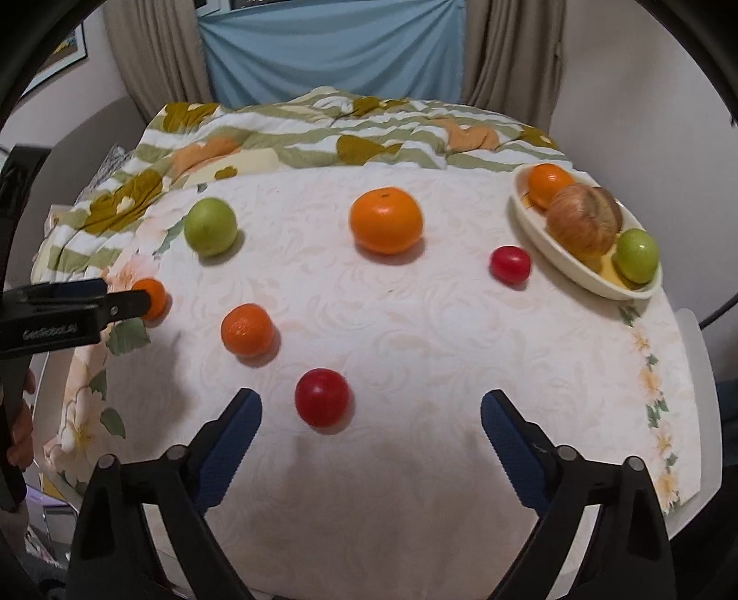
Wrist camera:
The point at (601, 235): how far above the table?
about 55 mm
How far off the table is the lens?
about 167 mm
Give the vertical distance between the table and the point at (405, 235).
about 28 mm
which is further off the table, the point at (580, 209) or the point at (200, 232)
the point at (580, 209)
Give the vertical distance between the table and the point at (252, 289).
about 0 mm
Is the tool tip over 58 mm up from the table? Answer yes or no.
no
